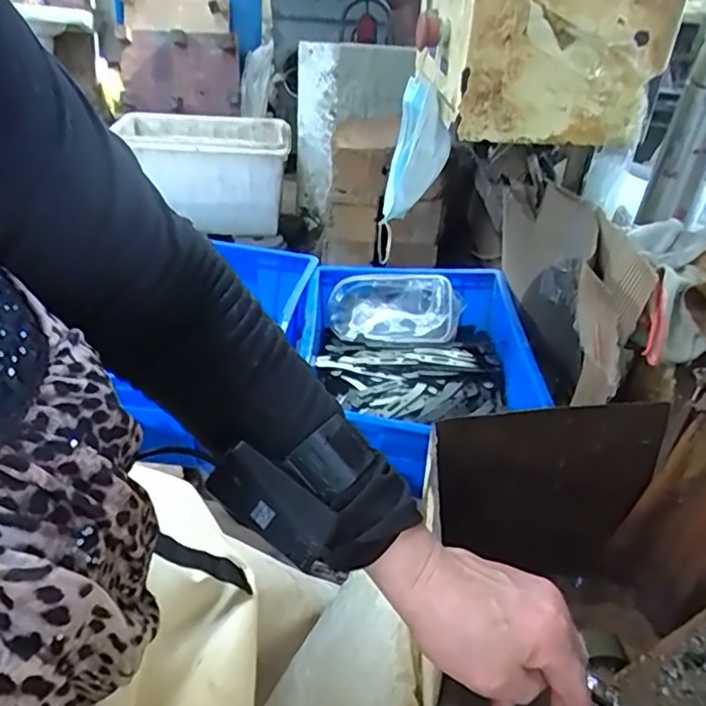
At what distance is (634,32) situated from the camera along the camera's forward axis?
0.57m

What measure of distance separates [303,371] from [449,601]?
150 millimetres

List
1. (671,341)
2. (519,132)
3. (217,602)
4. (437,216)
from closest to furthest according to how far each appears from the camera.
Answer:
1. (217,602)
2. (671,341)
3. (519,132)
4. (437,216)

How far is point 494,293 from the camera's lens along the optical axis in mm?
940

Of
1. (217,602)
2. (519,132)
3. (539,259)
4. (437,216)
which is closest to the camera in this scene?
(217,602)

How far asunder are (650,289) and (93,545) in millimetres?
512

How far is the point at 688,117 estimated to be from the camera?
28.79 inches

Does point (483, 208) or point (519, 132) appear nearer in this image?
point (519, 132)

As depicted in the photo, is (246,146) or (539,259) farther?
(246,146)

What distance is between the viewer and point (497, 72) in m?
0.59

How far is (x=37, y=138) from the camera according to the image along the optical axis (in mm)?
244

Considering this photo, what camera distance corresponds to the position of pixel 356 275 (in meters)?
0.96

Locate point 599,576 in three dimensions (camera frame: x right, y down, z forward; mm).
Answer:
(253, 230, 639)

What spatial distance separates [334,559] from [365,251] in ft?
6.70

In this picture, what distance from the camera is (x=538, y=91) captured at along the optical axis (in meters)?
0.62

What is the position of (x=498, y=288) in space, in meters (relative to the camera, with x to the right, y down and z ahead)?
(0.216, -0.096, 0.923)

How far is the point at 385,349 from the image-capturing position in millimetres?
913

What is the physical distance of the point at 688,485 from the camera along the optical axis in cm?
52.6

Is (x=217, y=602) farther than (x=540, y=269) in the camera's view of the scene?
No

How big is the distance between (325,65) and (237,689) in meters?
2.34

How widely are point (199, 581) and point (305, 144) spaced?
2288 millimetres

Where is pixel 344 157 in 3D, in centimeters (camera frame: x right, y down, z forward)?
(-3.2, -71.9, 228.9)

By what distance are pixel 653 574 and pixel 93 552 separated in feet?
1.78
